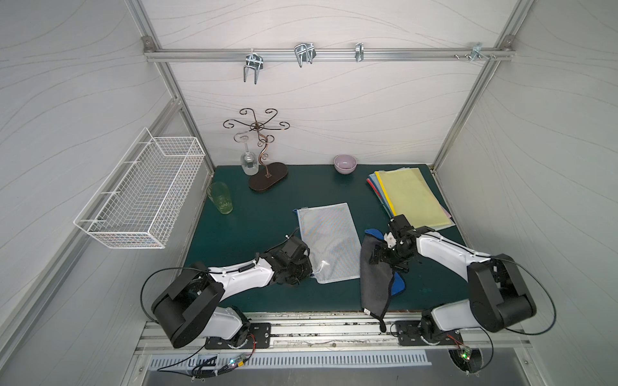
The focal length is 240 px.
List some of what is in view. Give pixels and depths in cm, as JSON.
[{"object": "lilac ceramic bowl", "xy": [344, 164], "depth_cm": 121.4}, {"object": "green plastic cup", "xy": [222, 200], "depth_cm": 101.3}, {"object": "dark oval stand base", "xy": [269, 176], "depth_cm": 118.5}, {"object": "white vent strip", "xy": [402, 357], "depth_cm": 71.6}, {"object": "hanging wine glass", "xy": [248, 165], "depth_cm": 98.1}]
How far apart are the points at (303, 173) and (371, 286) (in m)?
0.635
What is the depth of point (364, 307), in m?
0.796
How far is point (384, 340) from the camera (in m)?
0.742
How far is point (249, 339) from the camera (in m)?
0.736
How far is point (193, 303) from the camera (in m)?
0.431
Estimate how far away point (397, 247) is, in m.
0.761
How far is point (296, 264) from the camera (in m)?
0.748
